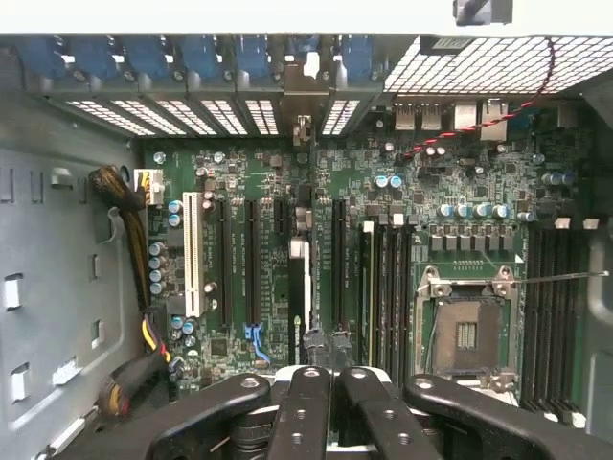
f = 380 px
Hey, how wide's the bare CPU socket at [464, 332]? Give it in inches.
about 1.9 in

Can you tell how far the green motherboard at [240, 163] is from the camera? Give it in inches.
about 10.5 in

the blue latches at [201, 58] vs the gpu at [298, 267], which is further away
the gpu

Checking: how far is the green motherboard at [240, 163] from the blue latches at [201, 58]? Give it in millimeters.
about 125 mm

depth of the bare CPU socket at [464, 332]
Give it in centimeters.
about 27.6 cm

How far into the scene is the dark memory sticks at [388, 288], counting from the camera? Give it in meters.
about 0.271 m

